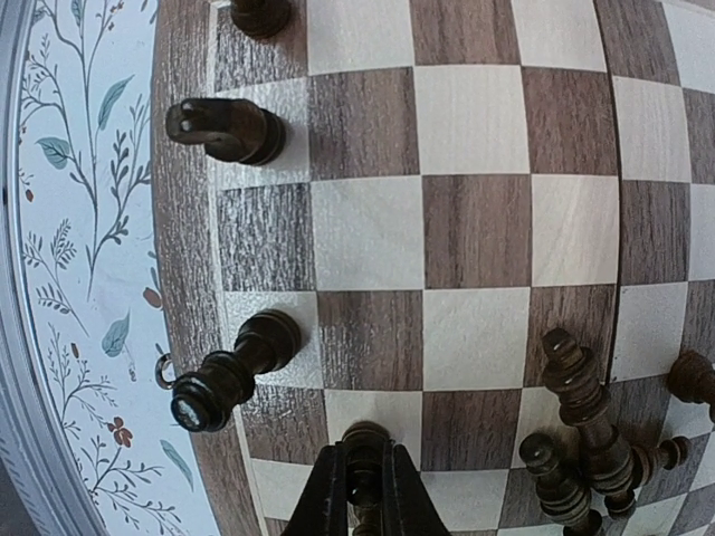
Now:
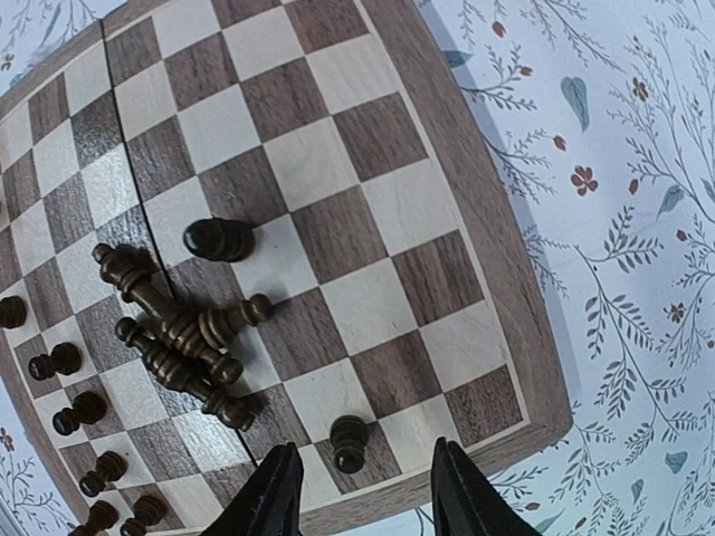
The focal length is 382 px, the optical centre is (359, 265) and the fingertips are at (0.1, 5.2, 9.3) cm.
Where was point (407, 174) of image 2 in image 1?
out of view
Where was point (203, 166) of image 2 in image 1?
[697, 274]
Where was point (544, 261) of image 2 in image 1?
out of view
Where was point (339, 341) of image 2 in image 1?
[691, 478]
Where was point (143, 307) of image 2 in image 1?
[582, 433]
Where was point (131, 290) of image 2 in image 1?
[594, 416]
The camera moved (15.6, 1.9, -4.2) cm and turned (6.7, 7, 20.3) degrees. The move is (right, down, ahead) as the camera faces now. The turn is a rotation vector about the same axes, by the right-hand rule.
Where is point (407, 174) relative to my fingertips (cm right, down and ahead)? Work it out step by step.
Match in image 1: out of view, so can't triangulate
Depth by eye ≈ 14.6 cm
Right of the camera = (x − centre x) × depth / focal length = (407 − 359) × 14.6 / 382 = 1.8 cm
Down from the camera = (y − centre y) × depth / focal length = (174 − 265) × 14.6 / 382 = -3.5 cm
From the fingertips = (right, down, depth) − fingertips = (1.8, -3.5, 14.6) − (0.1, 5.2, 9.3) = (1.7, -8.7, 5.3) cm
Between the fingers? no
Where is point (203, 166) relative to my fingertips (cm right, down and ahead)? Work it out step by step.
Match in image 1: (697, 274)
Lens distortion: too large to triangulate
Depth by eye ≈ 14.4 cm
Right of the camera ≈ -6.4 cm
Down from the camera ≈ -4.0 cm
From the fingertips = (right, down, depth) − fingertips = (-6.4, -4.0, 14.4) − (0.1, 5.2, 9.3) = (-6.5, -9.2, 5.1) cm
Between the fingers? no
